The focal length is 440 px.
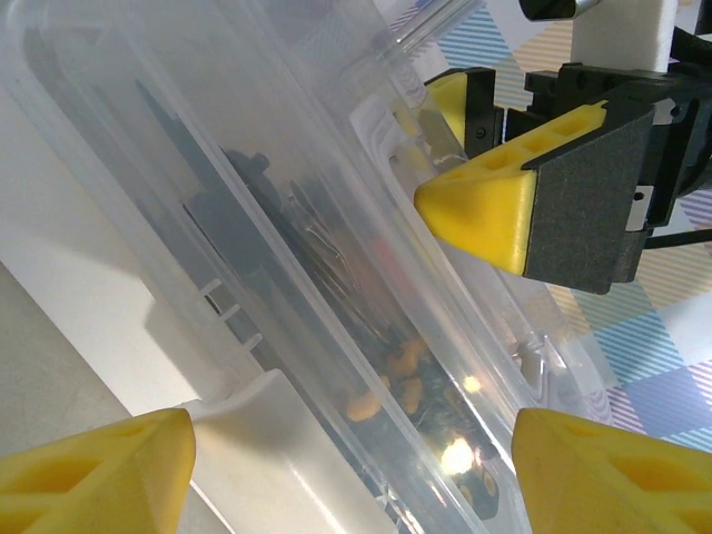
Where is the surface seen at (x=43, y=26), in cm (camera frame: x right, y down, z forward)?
(-7.9, -6.3, 11.2)

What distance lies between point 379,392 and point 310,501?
3.5 centimetres

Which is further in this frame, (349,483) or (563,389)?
(563,389)

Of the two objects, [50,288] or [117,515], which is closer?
[117,515]

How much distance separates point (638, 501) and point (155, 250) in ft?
0.37

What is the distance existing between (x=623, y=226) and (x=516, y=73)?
2.088 feet

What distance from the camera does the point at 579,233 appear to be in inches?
5.28

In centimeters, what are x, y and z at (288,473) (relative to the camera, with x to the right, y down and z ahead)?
(-1.3, 4.5, 9.5)

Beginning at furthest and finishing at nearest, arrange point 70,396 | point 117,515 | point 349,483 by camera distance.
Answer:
point 70,396
point 349,483
point 117,515

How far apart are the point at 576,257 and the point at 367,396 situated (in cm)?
7.9

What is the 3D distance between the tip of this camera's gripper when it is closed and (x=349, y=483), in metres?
0.02

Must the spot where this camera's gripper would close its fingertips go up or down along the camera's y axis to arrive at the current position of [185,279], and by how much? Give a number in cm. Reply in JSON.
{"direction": "up", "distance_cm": 3.2}

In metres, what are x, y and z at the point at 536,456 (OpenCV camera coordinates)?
(0.036, 0.036, 0.083)

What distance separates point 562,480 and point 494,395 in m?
0.05

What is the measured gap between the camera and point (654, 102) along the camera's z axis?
0.13 m

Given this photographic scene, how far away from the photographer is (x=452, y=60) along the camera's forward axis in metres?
0.72

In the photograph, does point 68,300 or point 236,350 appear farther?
point 68,300

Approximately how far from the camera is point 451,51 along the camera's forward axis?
28.22 inches

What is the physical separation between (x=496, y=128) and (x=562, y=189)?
0.13m

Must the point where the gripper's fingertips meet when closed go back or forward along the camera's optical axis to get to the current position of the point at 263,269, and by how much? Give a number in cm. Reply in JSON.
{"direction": "forward", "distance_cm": 2.4}

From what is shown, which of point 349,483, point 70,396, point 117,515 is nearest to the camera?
point 117,515

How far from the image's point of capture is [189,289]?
11.7 centimetres

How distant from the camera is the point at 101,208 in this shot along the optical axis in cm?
11.1

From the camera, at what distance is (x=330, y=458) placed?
10.4cm

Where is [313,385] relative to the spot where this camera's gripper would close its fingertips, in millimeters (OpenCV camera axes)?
(-11, -3, 29)

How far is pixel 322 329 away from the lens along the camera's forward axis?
11.8 cm

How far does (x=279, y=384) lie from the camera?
3.87 inches
